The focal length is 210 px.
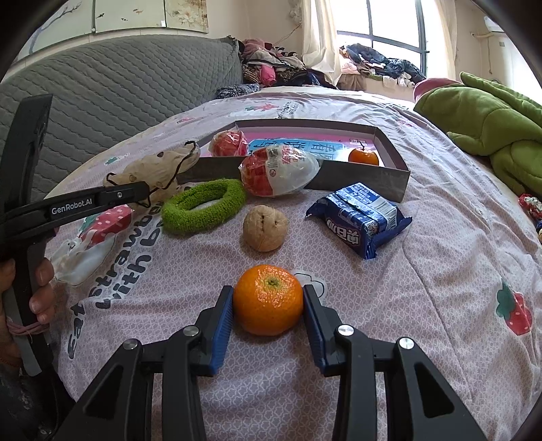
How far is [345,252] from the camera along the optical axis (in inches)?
5.85

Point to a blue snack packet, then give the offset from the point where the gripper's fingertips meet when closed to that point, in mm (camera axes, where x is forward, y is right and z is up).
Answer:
[358, 217], offset (8, 62, 51)

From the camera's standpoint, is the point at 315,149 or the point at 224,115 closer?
the point at 315,149

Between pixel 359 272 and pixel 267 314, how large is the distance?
0.076m

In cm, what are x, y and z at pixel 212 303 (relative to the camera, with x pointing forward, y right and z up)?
(12.7, -3.7, -4.3)

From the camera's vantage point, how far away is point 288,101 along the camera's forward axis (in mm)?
655

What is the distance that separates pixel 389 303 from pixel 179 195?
0.206 m

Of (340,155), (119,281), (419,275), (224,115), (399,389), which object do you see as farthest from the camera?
(224,115)

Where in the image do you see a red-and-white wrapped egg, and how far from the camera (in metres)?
[280, 171], 0.169 metres

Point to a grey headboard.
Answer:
(118, 88)

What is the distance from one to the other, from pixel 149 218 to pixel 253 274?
0.155 meters

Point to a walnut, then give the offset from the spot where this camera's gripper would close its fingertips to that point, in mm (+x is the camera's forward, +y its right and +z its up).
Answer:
(265, 228), offset (12, -4, 43)

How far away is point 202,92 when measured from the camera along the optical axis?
1.024m

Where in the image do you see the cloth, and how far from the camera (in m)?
(159, 169), 0.169 m

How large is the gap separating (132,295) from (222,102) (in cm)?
92.7

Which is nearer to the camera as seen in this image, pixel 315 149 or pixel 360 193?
pixel 360 193

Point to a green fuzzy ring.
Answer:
(203, 210)

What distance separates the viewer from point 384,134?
0.283 metres

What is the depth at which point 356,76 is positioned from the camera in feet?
6.071

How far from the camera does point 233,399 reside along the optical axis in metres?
0.078

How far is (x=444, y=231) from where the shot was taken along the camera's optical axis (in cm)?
15.0

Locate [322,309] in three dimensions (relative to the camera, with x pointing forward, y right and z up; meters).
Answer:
(0.089, 0.024, -0.033)

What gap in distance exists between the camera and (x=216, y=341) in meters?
0.072
